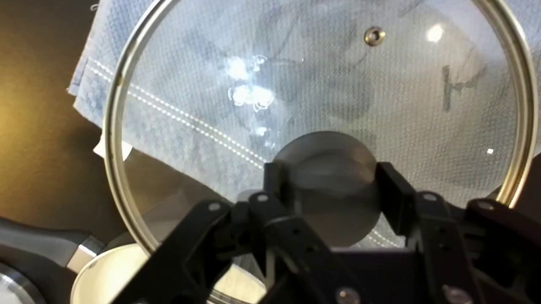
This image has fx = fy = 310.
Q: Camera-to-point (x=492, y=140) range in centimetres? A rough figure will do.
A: 30 cm
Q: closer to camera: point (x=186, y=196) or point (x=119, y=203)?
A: point (x=119, y=203)
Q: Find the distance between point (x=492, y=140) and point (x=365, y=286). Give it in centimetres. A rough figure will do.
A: 29 cm
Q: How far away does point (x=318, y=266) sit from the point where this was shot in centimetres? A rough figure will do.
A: 8 cm
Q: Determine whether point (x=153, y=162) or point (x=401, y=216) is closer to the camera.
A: point (x=401, y=216)
